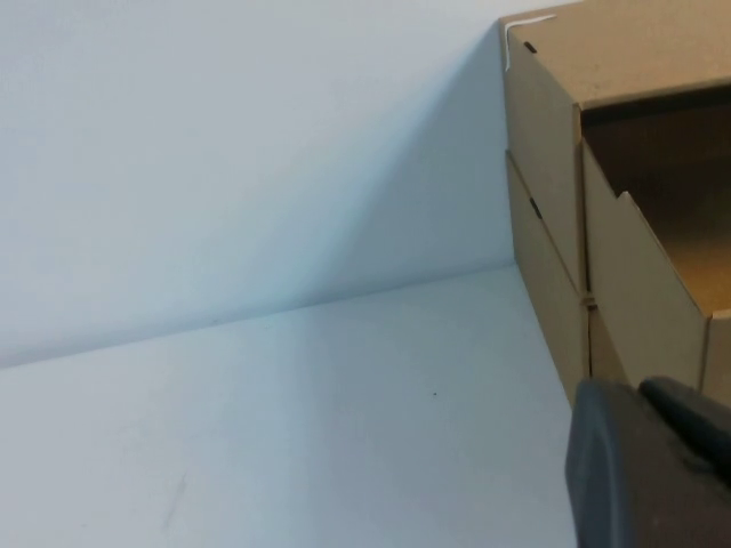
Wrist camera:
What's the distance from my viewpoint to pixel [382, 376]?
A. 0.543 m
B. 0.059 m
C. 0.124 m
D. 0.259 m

A. 0.543 m

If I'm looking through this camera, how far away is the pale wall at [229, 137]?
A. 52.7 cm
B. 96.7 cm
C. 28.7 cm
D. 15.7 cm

A. 52.7 cm

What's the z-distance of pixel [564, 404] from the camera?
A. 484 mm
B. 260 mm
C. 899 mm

A. 484 mm

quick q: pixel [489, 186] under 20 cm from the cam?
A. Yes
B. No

B. No

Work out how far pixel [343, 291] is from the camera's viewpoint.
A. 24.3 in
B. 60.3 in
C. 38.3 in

A. 24.3 in

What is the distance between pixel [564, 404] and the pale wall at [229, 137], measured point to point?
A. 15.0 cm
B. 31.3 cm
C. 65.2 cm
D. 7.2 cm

B. 31.3 cm

